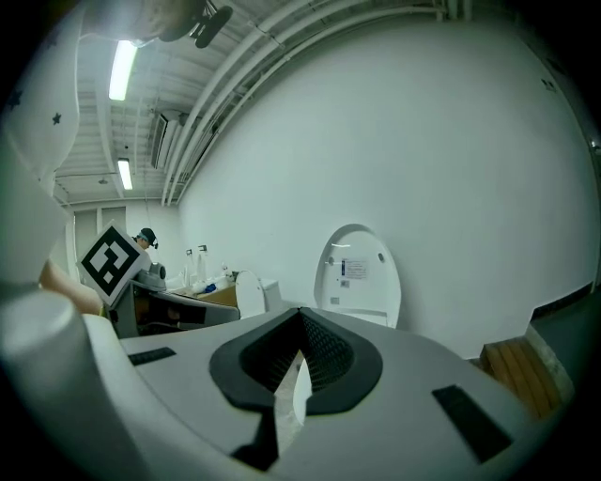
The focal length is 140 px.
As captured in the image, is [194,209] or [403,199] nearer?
[403,199]

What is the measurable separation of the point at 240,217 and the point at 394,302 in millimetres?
1467

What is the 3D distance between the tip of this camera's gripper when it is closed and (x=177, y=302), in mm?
118

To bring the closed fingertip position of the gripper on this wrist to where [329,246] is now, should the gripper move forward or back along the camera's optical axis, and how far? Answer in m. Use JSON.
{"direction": "forward", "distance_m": 0.662}

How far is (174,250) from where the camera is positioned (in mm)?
3223

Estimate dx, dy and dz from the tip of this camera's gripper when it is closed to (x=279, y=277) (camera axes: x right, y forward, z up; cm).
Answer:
(-17.2, 105.8, -29.0)

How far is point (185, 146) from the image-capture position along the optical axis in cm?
156.9

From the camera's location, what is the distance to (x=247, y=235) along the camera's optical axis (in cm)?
137.0

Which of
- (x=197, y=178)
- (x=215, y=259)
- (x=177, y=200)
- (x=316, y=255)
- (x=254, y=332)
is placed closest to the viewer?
(x=254, y=332)

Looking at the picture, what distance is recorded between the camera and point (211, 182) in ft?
5.961

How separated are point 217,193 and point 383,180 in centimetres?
191.2

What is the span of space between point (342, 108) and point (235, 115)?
151.1cm

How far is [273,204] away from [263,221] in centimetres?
19.1

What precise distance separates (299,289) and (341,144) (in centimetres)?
105.7

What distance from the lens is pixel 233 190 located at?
57.74 inches

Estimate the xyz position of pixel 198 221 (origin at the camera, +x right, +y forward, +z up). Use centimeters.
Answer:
(-187.1, 225.6, 29.3)

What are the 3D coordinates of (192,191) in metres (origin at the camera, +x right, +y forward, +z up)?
(-2.268, 2.449, 0.963)

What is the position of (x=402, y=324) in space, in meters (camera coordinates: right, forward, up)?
(0.590, 0.634, -0.507)

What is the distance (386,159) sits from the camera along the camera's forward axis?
630 mm

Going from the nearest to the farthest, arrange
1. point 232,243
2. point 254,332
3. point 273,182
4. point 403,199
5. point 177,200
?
point 254,332, point 403,199, point 273,182, point 232,243, point 177,200

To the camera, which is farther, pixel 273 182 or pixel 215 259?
pixel 215 259

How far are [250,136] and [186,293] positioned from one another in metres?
1.675

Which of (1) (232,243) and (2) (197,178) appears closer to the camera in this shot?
(1) (232,243)

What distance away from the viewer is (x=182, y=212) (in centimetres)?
306.3

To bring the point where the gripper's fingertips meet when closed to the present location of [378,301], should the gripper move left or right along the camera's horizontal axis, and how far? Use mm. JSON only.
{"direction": "right", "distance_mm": 391}

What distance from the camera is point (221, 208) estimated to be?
166.8 centimetres

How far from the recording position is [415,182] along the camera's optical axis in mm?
563
